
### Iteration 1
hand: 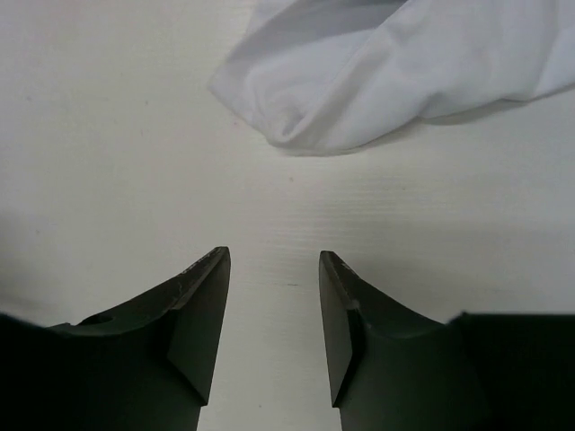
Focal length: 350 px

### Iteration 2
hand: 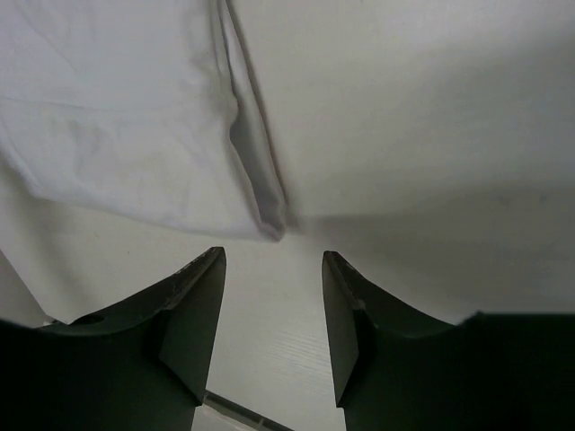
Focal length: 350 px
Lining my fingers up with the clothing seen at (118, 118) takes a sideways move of 11.0 cm to the left.
